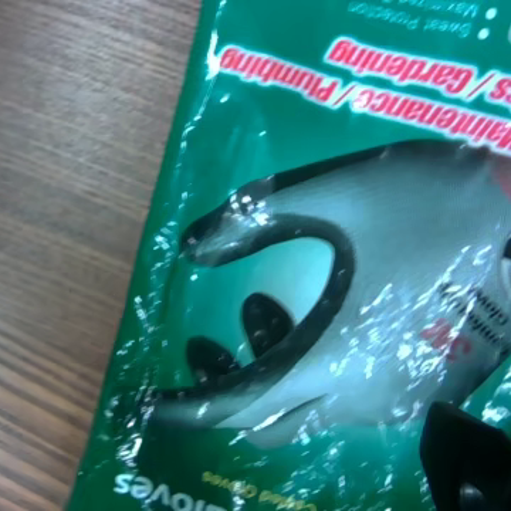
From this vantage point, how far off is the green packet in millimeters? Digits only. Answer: 123
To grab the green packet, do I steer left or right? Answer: right
